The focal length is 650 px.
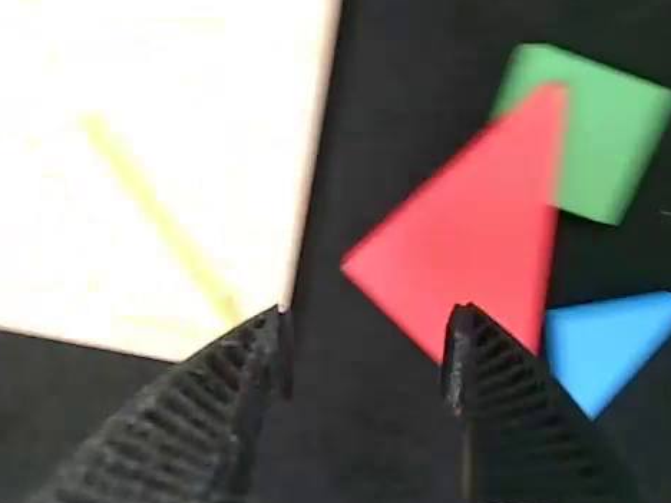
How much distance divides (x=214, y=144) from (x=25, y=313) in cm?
6.9

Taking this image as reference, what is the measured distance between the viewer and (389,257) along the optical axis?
171mm

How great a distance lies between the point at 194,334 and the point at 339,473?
0.059 meters

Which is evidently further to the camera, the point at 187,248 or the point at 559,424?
the point at 187,248

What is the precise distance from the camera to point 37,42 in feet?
0.529

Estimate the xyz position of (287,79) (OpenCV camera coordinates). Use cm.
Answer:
(-1.2, -4.3, 16.3)

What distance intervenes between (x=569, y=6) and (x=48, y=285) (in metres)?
0.153

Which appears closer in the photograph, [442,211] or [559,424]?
[559,424]

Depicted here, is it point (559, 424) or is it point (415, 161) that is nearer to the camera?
point (559, 424)

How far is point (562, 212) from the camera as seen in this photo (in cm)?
17.6

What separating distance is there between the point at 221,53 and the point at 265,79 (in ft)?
0.042

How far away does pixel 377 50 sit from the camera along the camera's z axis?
16.3cm

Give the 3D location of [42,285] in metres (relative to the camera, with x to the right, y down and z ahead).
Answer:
(-0.079, 0.009, 0.175)

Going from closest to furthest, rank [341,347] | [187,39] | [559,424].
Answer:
[559,424] → [187,39] → [341,347]

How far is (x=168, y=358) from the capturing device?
180 mm

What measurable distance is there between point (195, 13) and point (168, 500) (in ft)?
0.388

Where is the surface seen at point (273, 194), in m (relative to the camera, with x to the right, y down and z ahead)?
(-0.016, -0.015, 0.171)

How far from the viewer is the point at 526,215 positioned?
16.6 cm

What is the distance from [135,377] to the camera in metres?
0.183

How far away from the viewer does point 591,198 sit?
17.1 centimetres

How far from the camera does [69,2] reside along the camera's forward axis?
0.159m

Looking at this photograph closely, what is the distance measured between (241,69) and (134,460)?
10.3cm

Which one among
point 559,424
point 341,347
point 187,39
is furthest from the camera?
point 341,347
